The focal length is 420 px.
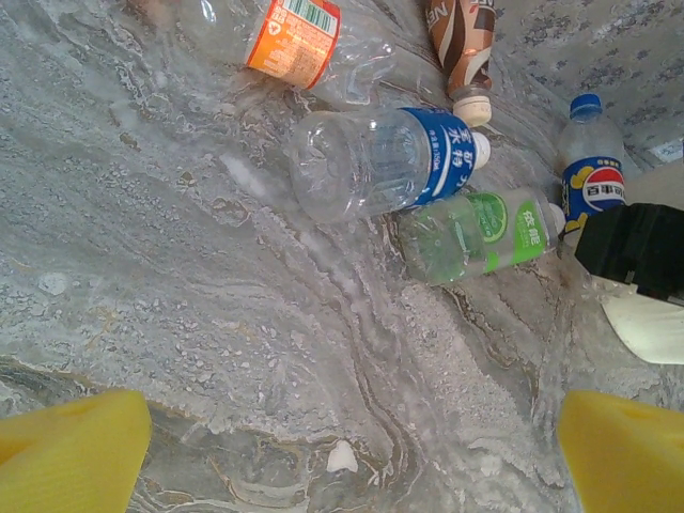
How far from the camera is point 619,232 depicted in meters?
0.323

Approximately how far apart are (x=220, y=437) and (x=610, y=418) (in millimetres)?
189

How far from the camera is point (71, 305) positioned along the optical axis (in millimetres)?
191

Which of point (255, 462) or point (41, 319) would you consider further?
point (255, 462)

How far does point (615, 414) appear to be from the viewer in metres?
0.076

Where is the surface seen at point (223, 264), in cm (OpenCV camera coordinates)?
(-6.9, 0.4, 23.5)

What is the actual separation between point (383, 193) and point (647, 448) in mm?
196

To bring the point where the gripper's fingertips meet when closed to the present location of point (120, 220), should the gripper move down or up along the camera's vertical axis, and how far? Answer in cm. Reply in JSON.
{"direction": "up", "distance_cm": 5.3}

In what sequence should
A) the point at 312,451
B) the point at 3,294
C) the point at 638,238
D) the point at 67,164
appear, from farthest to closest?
the point at 638,238, the point at 312,451, the point at 67,164, the point at 3,294

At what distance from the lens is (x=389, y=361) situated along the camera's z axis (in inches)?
11.13

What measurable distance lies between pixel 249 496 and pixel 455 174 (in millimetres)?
228

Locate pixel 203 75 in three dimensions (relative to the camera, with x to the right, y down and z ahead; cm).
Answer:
(-8.8, -11.1, 25.5)

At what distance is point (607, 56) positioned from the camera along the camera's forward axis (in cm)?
49.0

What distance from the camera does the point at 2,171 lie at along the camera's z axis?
0.188m

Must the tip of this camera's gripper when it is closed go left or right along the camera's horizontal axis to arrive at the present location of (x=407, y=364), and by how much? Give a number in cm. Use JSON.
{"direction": "right", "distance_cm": 4.1}

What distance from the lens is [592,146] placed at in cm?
43.3

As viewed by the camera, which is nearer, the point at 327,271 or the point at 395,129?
the point at 395,129

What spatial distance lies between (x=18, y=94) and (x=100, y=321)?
4.55 inches

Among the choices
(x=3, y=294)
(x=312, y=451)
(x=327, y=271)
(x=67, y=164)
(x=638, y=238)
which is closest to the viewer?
(x=3, y=294)

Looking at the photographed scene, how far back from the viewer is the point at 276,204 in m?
0.262

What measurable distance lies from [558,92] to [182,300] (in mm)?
526

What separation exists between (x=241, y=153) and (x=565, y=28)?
415mm

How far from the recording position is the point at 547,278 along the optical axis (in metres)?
0.410

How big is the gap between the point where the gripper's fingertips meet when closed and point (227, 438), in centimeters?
15.0

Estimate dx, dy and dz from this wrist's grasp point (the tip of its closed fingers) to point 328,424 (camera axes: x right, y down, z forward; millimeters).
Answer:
(-12, 64, 155)

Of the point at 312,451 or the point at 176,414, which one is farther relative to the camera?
the point at 312,451

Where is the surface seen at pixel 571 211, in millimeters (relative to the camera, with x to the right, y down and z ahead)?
(226, -46, 421)
